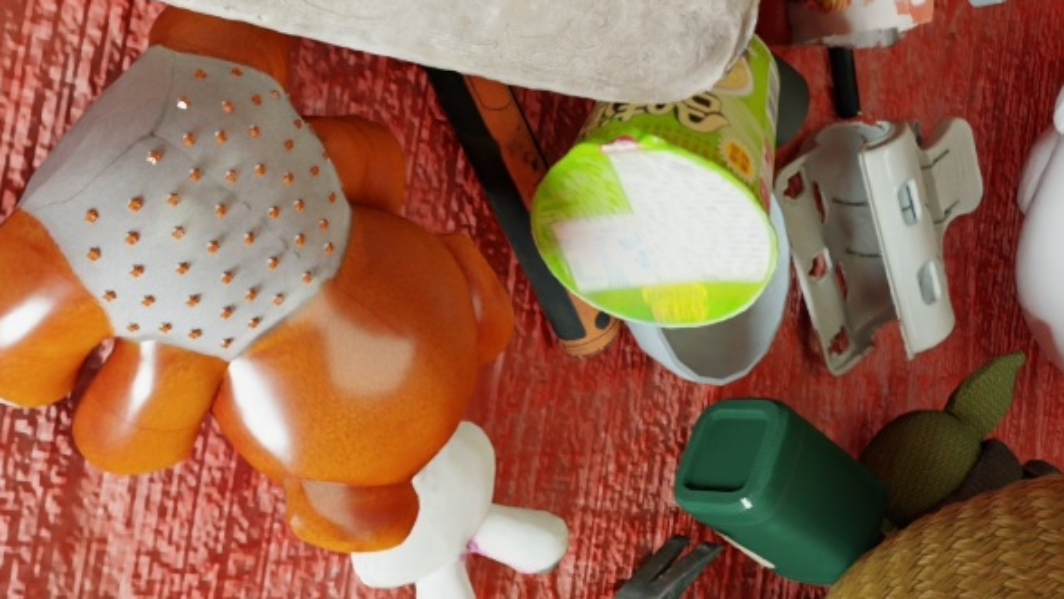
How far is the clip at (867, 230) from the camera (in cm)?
88.7
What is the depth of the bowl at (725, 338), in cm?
77.2
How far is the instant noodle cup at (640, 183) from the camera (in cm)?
68.3
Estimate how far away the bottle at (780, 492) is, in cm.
82.2
